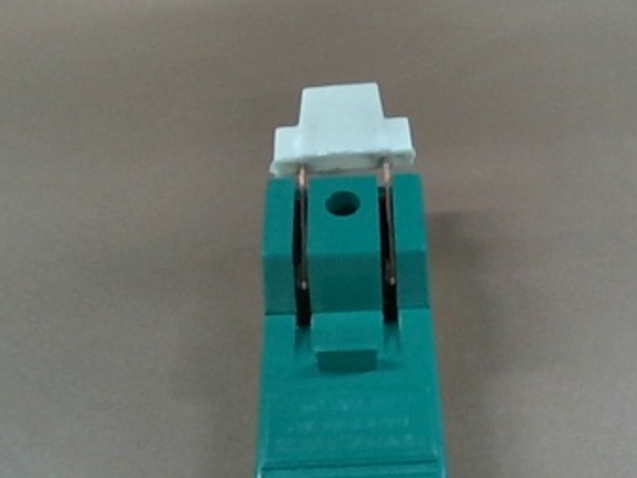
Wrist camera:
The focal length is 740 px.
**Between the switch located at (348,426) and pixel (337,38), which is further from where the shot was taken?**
pixel (337,38)

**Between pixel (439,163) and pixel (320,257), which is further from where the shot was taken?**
pixel (439,163)

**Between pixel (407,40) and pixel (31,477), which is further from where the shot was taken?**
pixel (407,40)

